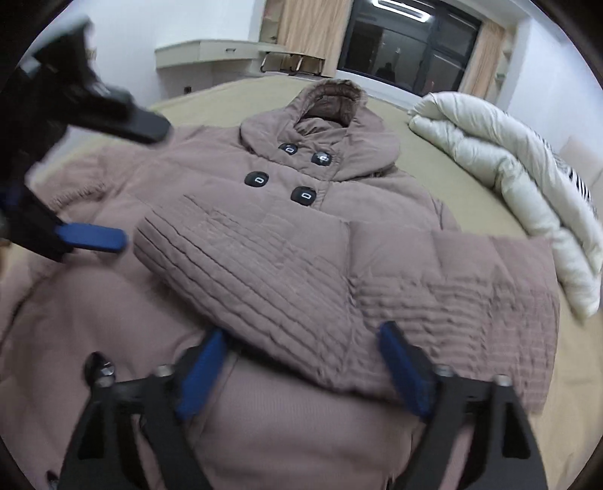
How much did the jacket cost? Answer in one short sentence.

I can't tell the jacket's price from a photo.

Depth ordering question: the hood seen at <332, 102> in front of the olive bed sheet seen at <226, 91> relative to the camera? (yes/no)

Yes

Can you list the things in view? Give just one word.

Jacket, bed, quilt, curtains, window, desk, gripper

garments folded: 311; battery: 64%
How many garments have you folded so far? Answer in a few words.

311 garments

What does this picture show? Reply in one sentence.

A padded mauve-brown jacket lies with a sleeve folded across it on a bed, with black and blue gripper fingers in the foreground and a bunched white quilt behind.

